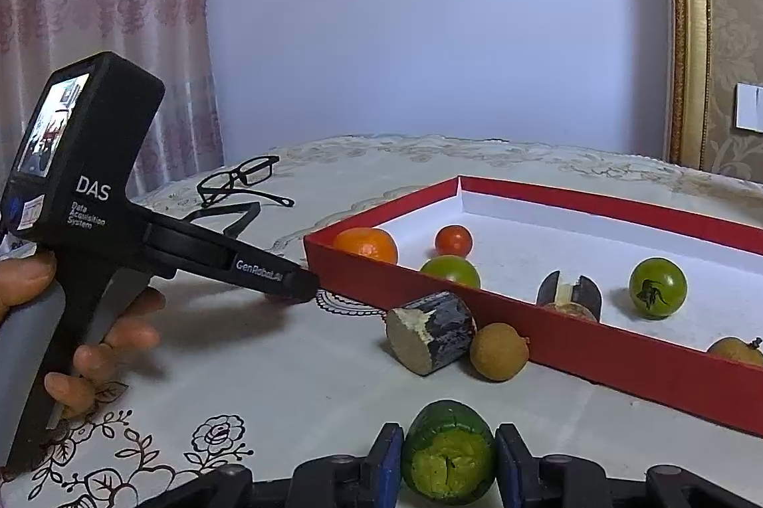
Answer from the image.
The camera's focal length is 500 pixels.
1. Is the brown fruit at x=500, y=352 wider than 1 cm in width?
yes
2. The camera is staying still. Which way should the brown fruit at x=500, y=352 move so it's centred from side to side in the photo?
left
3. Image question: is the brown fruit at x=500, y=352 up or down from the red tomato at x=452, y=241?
down
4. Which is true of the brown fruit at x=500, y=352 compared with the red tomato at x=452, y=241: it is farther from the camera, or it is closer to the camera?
closer
